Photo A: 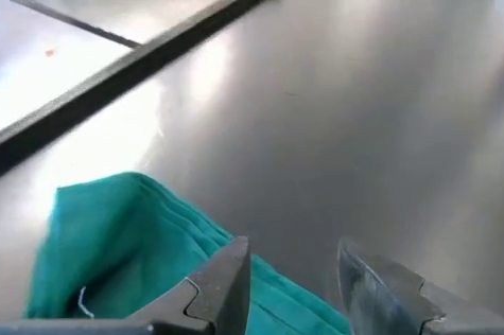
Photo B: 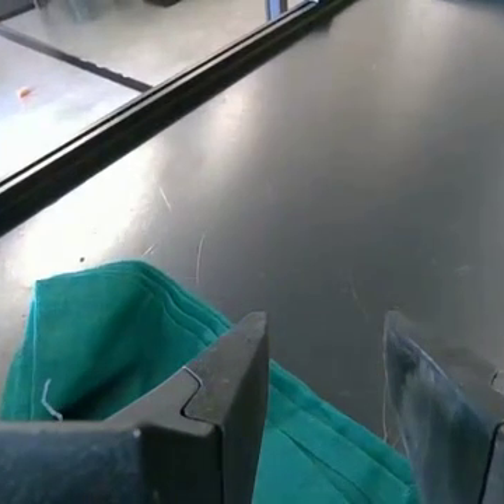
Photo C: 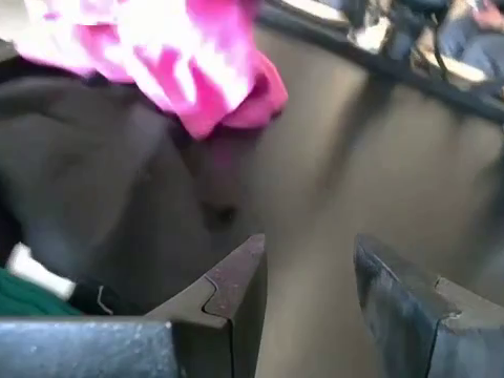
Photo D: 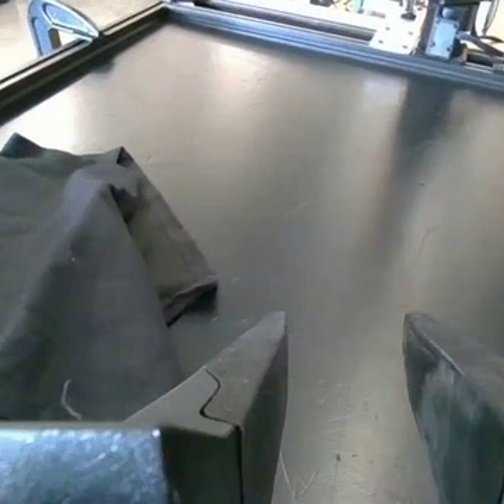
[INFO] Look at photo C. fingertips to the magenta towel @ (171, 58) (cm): 27
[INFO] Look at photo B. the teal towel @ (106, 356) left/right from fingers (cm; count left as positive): +10
